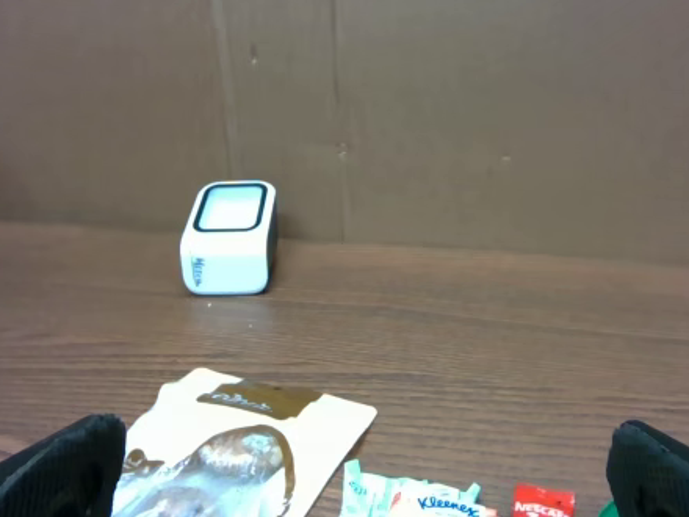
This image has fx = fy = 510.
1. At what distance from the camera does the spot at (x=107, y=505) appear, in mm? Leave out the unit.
94
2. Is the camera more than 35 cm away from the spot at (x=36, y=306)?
Yes
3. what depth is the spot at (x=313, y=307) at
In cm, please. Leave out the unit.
50.5
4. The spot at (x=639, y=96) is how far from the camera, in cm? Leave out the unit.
49.8
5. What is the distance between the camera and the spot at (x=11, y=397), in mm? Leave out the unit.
402
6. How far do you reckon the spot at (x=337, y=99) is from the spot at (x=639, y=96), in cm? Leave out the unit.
31.9
